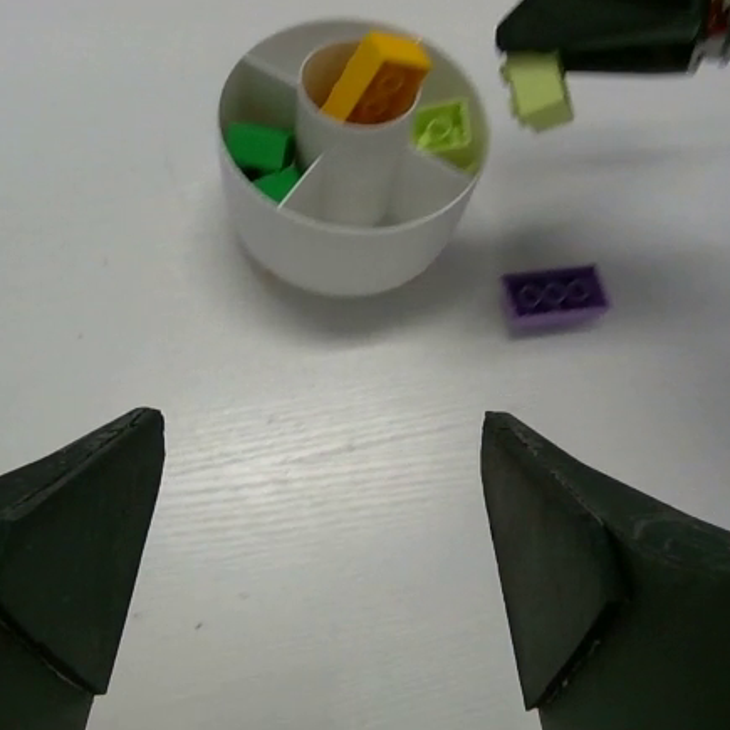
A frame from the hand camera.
**Trimming a strip off just one side edge, which side, left or right, would you crop to cut out the small purple brick at (544,299) but keep the orange-yellow brick at (376,89)?
1) right
2) left**
1

**Splitting the photo down the middle, which half would be wrong to throw away if the small purple brick at (544,299) is needed, left or right?
1) left
2) right**
2

**To bring the orange-yellow brick at (376,89) horizontally closer to the lime green brick at (541,98), is moving it leftward in the image the wrong way?
1) no
2) yes**
2

**Treating the image as a 2D array with row 0 at the bottom, is the orange-yellow brick at (376,89) in a lower-numbered row than the small purple brick at (544,299)?
1) no
2) yes**
1

